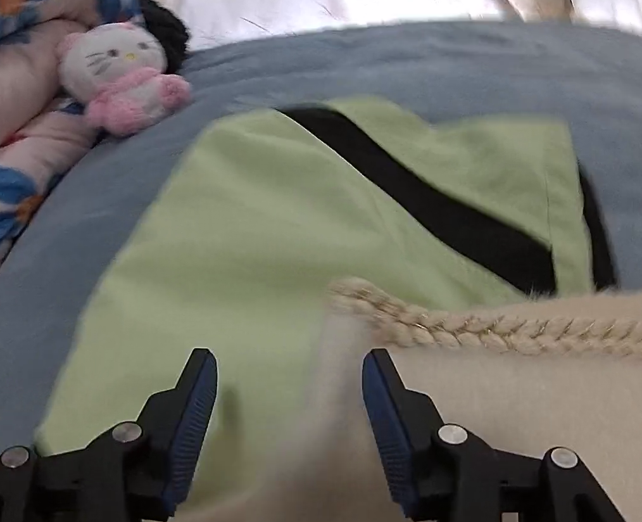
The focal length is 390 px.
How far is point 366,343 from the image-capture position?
0.431 ft

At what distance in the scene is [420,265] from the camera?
0.566 feet

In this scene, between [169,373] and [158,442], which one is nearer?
[158,442]

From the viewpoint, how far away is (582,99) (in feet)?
1.077

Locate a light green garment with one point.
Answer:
(287, 225)

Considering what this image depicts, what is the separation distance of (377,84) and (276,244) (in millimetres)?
327

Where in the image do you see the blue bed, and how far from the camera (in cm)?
(445,67), 44.5 cm

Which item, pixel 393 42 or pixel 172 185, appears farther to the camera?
pixel 393 42

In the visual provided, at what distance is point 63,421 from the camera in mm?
124

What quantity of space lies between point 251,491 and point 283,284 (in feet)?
0.289

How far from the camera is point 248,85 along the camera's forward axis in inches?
20.37

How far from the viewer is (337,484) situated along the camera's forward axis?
103mm

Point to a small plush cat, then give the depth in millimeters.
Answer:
[116,76], 442 millimeters

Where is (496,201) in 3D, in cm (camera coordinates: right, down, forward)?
(9.1, -3.0, 18.6)

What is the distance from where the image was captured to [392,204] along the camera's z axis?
202mm

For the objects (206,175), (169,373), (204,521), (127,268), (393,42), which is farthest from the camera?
(393,42)

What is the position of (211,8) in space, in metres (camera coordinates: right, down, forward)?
(-0.251, -0.618, 0.781)

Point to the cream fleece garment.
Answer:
(572, 441)

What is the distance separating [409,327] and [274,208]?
0.332 ft

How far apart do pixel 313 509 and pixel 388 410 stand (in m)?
0.043

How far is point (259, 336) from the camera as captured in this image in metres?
0.149
